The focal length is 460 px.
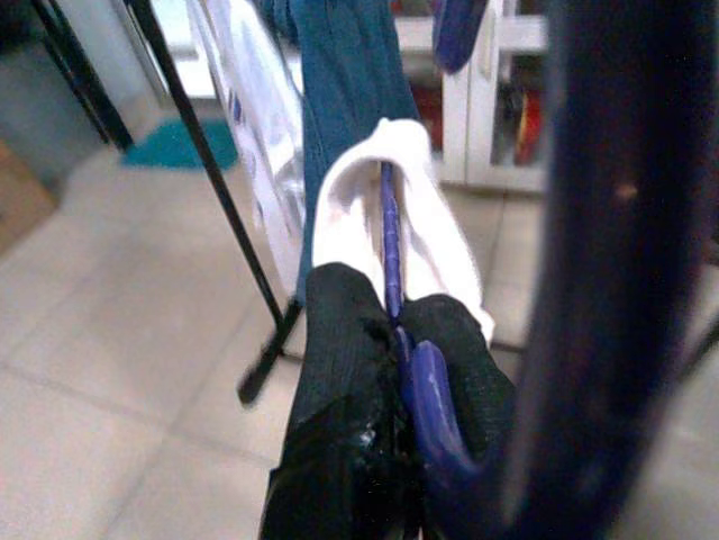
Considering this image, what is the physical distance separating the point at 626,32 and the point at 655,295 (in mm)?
27

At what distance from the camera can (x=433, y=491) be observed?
0.065 m

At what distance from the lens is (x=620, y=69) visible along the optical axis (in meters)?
0.045

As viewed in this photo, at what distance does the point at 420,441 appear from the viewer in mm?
63

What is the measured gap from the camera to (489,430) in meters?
0.065

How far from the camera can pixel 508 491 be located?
6.1 cm

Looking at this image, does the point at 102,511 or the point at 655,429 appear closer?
the point at 655,429

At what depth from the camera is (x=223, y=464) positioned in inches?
32.98

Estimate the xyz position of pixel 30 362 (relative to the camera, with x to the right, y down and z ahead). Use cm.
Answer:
(-78.8, 23.3, 107.8)

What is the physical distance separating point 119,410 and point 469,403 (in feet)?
3.513

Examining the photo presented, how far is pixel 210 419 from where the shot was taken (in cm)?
90.1

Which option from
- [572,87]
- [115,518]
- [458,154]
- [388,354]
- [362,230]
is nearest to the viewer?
[572,87]

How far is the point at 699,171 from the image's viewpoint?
0.148 feet

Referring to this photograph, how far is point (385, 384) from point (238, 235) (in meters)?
0.777

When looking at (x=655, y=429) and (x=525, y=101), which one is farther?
(x=525, y=101)

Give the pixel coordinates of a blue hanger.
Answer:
[421, 384]

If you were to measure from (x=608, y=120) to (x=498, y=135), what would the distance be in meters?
1.191

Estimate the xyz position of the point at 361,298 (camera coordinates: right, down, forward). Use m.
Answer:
(0.000, 0.006, 0.085)
